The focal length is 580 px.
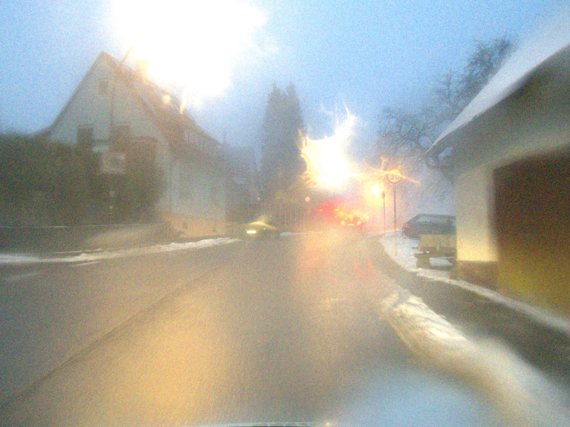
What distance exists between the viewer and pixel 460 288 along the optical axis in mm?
11361

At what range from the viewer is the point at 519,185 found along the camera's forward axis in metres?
9.90

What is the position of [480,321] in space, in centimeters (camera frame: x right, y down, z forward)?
(271, 143, 806)

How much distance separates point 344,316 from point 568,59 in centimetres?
446

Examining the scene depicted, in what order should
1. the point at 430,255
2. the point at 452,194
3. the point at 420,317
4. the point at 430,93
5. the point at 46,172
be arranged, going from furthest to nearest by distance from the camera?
the point at 430,93 → the point at 46,172 → the point at 430,255 → the point at 452,194 → the point at 420,317

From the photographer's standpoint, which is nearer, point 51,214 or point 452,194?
point 452,194

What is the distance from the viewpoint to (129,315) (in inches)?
336

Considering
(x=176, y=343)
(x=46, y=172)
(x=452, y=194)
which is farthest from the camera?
(x=46, y=172)

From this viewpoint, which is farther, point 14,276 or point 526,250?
point 14,276

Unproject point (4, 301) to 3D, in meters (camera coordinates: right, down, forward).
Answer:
(-4.76, 1.43, 9.63)

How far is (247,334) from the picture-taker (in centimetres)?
749

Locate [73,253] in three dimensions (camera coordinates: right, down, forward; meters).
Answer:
(-7.00, 1.26, 18.83)

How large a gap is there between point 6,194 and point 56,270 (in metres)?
4.99

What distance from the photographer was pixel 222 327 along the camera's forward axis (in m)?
7.76

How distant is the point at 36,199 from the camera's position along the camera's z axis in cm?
1924

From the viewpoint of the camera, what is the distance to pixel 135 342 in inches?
266

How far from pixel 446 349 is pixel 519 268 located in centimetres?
438

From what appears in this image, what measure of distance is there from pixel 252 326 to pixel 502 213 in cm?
537

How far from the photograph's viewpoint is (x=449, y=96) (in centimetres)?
3196

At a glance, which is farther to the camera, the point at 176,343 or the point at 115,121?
the point at 115,121

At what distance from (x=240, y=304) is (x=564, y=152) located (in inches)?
214

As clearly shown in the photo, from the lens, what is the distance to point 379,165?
1959cm

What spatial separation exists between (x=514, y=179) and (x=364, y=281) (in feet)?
13.3
